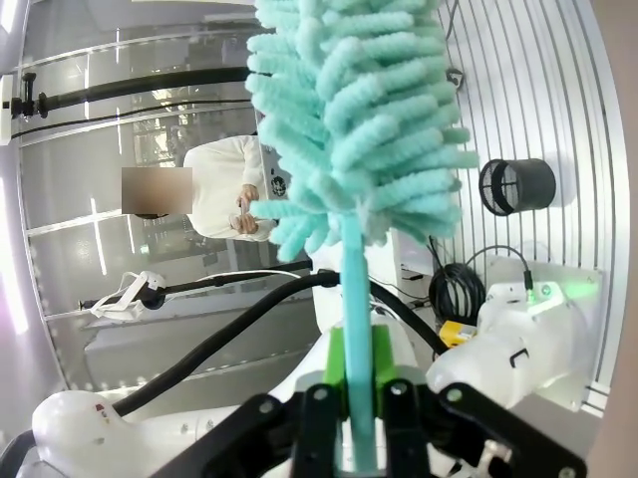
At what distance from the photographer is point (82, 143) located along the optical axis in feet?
6.830

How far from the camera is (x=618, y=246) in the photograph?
0.307 m

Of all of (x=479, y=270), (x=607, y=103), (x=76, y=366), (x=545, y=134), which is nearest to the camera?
(x=607, y=103)

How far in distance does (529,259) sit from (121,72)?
9.285 feet

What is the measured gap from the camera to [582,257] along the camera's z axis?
36.8 cm

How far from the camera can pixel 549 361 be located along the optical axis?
34.8cm

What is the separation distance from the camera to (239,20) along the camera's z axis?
2.375 metres

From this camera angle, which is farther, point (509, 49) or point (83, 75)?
point (83, 75)

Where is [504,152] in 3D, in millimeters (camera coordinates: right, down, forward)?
(282, -141, 466)

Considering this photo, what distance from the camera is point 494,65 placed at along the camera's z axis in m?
0.438

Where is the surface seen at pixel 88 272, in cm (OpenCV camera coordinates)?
(-147.1, 15.0, 207.9)

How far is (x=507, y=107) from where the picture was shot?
43.8 cm

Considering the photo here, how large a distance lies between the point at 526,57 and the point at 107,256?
2403mm

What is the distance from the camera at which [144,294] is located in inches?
35.56

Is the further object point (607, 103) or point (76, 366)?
point (76, 366)

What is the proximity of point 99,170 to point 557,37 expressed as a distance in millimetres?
2518

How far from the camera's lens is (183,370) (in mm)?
410

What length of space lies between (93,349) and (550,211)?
2.538 m

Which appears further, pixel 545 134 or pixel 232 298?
pixel 232 298

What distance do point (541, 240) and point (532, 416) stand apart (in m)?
0.269

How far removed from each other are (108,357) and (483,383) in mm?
2419

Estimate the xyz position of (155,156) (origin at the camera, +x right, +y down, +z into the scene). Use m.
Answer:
(-1.049, -0.623, 2.229)

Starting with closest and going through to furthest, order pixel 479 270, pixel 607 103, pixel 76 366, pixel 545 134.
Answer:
pixel 607 103 → pixel 545 134 → pixel 479 270 → pixel 76 366
